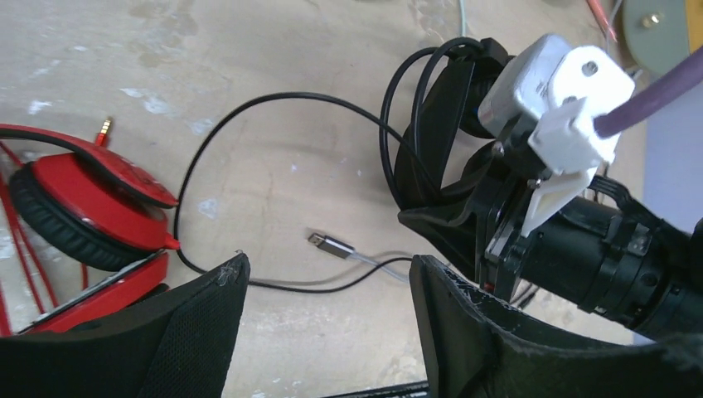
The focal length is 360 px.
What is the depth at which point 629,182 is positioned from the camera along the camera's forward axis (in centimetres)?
65.8

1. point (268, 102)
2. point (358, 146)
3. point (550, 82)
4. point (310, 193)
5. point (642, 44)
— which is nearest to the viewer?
point (550, 82)

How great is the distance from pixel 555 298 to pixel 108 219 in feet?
1.905

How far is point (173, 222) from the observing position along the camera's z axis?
291 mm

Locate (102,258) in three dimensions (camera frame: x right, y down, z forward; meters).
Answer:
(-0.147, 0.032, 0.204)

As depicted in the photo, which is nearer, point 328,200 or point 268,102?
point 268,102

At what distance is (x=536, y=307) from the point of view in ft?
1.715

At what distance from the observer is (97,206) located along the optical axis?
0.646 feet

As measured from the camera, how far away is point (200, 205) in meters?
0.301

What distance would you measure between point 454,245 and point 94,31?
1.011ft

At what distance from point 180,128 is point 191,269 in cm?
11.8

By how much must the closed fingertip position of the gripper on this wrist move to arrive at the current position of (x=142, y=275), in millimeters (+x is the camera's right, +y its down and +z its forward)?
(-123, 20, 67)

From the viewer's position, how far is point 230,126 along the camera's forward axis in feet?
1.024

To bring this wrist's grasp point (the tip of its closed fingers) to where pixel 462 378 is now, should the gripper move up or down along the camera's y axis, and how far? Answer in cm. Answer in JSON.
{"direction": "down", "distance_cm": 2.1}

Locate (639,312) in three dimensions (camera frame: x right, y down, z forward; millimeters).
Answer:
(137, 53, 170)

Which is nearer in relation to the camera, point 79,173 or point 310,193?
point 79,173

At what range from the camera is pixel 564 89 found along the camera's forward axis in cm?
12.9

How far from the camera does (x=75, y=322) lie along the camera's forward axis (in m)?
0.193

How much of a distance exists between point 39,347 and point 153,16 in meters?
0.313

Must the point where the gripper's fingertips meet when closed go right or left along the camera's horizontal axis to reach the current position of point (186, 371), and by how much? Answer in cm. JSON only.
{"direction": "left", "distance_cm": 3.7}

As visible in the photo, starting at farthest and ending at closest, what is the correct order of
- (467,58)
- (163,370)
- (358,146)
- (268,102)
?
1. (358,146)
2. (268,102)
3. (467,58)
4. (163,370)

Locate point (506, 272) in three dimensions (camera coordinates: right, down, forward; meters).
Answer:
(0.074, 0.034, 0.175)

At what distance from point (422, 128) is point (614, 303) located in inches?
6.63

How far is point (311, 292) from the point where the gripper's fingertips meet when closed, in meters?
0.215

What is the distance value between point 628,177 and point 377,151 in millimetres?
553

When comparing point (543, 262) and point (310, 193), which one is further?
point (310, 193)

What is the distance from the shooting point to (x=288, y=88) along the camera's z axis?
33.7 centimetres
